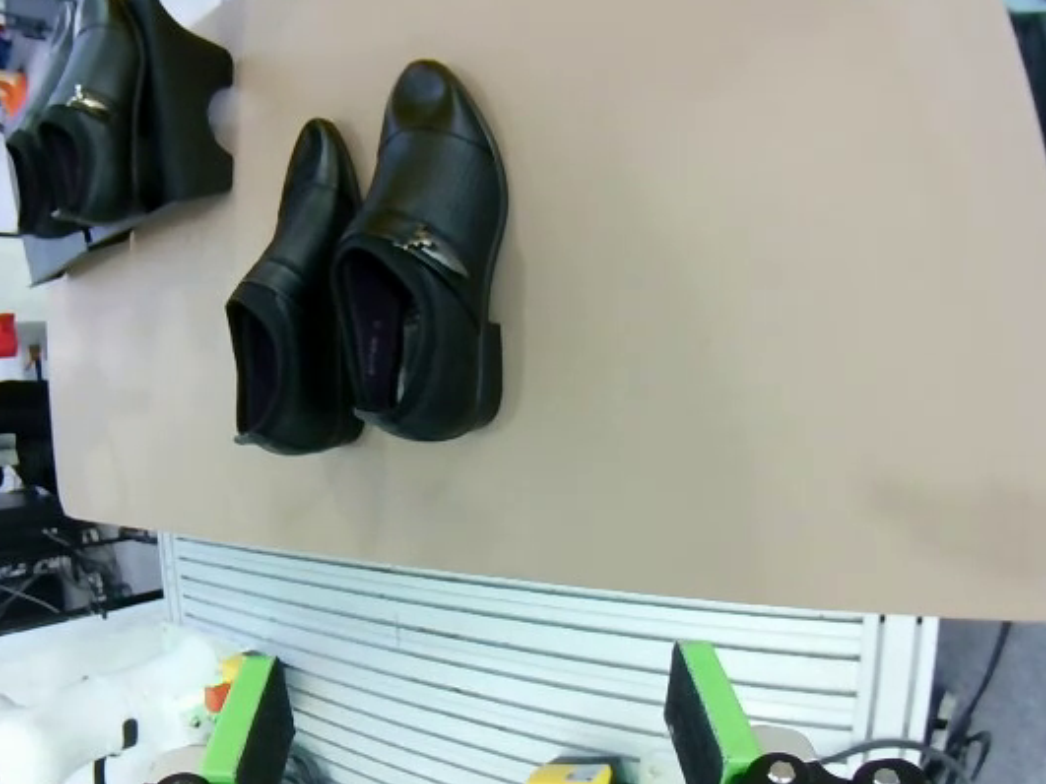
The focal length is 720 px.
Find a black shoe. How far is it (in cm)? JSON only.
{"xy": [416, 255], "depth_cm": 41.3}
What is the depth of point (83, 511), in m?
0.94
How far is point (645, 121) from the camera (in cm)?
39.6
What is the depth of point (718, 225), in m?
0.38
